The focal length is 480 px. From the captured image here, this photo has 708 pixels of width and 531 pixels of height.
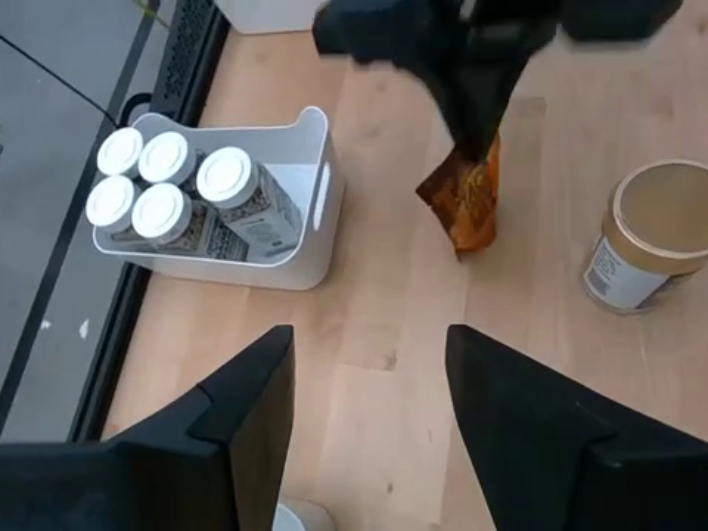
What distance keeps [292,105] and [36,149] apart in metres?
1.891

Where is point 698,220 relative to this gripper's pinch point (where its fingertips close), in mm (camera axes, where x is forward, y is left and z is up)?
(142, -171, 43)

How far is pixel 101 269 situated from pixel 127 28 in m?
1.124

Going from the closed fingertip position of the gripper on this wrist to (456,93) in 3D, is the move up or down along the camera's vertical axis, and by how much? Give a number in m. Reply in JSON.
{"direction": "up", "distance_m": 0.115}

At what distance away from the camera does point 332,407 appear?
371mm

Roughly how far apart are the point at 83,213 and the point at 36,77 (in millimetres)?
874

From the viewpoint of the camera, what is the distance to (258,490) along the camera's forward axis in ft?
0.243

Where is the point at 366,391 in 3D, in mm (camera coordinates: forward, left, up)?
(370, -9, -97)

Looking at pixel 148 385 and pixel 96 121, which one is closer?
pixel 148 385

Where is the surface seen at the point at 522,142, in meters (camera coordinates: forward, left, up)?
(0.410, -0.141, 0.103)

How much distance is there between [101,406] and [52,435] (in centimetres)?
126.3

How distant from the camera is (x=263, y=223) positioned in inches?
14.53

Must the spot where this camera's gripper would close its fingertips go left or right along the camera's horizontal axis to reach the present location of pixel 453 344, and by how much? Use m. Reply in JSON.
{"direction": "right", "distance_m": 0.018}

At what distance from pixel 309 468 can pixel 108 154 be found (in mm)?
296

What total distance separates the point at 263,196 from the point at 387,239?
0.116 metres

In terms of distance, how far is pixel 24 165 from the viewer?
1.865 meters

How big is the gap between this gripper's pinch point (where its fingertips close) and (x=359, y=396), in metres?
0.272

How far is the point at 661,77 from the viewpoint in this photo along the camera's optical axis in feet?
1.310

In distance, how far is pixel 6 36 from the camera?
7.357 feet

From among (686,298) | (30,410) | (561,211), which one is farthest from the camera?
(30,410)

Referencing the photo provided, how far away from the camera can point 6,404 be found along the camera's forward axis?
1477 mm

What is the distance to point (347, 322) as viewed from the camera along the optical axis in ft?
1.289

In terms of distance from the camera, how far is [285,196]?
0.396m

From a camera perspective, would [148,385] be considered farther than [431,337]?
Yes

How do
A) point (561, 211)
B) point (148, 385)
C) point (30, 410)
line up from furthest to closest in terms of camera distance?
point (30, 410)
point (148, 385)
point (561, 211)

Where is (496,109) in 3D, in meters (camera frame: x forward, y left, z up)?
(0.272, -0.079, 0.087)
